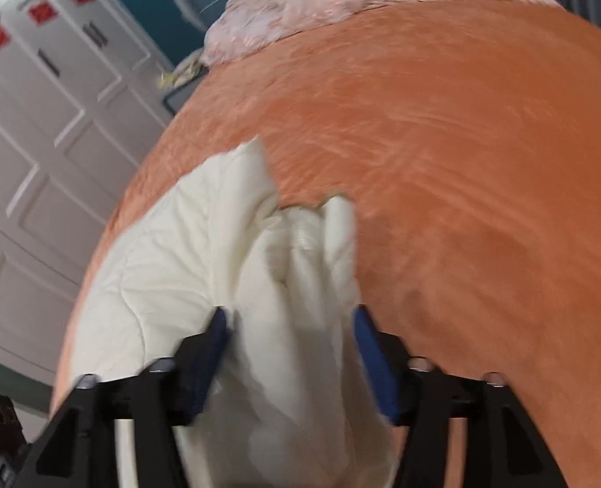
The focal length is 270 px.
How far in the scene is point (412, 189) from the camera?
0.790 ft

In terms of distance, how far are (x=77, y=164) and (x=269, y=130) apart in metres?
1.10

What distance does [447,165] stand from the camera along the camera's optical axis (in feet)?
0.78

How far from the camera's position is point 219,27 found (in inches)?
38.46

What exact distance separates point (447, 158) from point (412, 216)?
8.3 cm

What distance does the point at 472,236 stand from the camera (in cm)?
19.0

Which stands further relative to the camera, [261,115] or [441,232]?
[261,115]

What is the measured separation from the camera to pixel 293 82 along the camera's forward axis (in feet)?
1.70

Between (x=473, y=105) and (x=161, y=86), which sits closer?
(x=473, y=105)

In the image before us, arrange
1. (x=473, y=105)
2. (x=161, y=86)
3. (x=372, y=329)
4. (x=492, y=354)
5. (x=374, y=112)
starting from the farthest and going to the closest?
(x=161, y=86) → (x=374, y=112) → (x=473, y=105) → (x=492, y=354) → (x=372, y=329)

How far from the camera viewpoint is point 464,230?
19.5 centimetres

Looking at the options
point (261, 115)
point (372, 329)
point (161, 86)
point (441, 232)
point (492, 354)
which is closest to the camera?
point (372, 329)

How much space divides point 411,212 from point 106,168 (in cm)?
139.8

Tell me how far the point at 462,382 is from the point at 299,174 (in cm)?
29.1

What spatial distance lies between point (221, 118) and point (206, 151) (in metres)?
0.13

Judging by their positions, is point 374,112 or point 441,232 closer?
point 441,232

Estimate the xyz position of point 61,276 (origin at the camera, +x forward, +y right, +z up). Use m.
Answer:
(0.784, -0.975, -0.132)

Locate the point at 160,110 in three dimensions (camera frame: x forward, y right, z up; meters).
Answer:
(1.454, -0.905, 0.878)

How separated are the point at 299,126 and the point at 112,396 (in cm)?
40.4

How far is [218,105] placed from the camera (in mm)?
641

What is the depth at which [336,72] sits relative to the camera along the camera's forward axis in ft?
1.51

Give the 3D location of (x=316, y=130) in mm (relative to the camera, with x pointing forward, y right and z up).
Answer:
(362, 24, 160)

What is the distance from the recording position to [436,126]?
27.0cm
